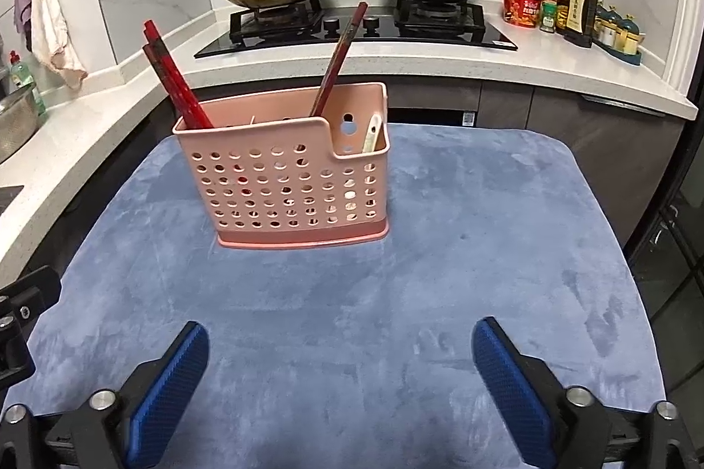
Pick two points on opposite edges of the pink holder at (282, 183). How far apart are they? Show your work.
Actual span ≈ 15.8 cm
Edges: (277, 91), (291, 248)
Apparent span = √((291 − 277)² + (248 − 91)²) = 158 px
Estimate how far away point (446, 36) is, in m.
0.693
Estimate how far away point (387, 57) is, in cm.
61.5
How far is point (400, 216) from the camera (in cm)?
38.6
